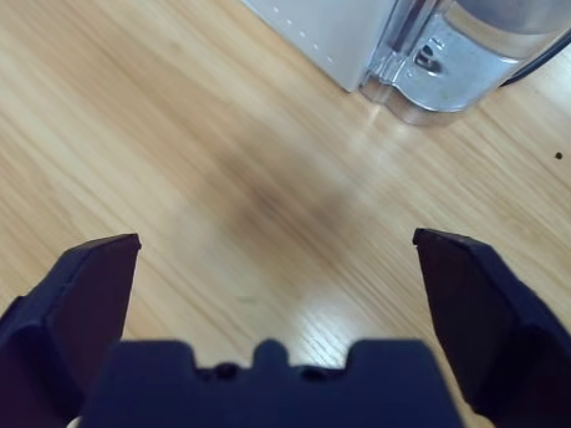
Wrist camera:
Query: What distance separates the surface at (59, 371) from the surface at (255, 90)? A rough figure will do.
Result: 23 cm
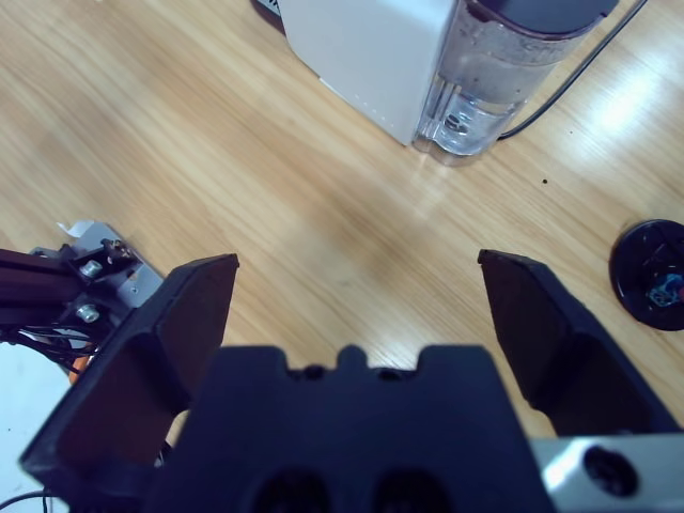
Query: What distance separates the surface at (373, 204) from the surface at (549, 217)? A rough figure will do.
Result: 18 cm
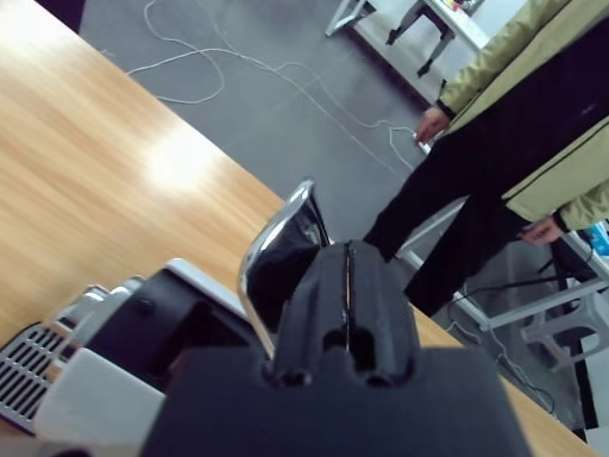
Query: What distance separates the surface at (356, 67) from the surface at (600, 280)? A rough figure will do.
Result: 245 cm
